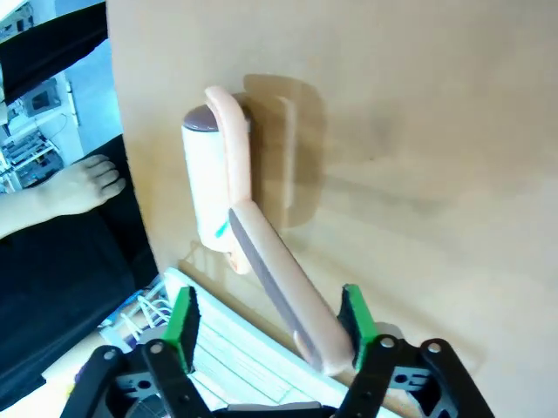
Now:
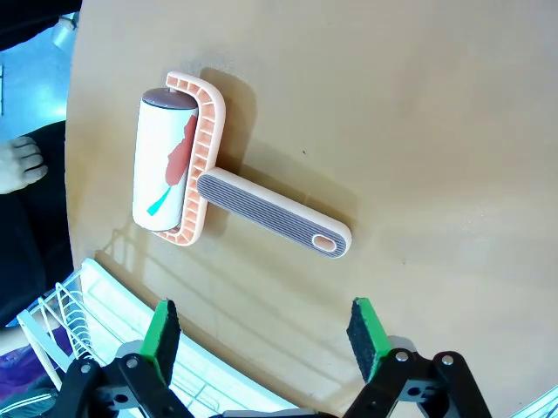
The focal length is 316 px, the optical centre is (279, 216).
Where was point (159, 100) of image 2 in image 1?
[200, 123]
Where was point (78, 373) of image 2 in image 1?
on the gripper
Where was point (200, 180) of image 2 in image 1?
moved
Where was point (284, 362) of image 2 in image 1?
hidden
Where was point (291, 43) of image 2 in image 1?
[332, 30]
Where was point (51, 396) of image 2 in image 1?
hidden
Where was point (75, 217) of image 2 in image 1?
[153, 229]
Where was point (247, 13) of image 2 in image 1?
[272, 3]
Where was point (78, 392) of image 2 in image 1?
on the gripper
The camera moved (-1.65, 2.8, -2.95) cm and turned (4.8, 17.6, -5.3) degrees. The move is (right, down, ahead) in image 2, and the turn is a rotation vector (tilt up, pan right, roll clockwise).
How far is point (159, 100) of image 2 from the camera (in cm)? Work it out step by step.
In image 1: (200, 123)
Lens distortion: too large to triangulate
Depth ≈ 19.2 cm
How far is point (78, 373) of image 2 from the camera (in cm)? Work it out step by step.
In image 1: it moves with the camera, so can't triangulate
Depth ≈ 9.4 cm
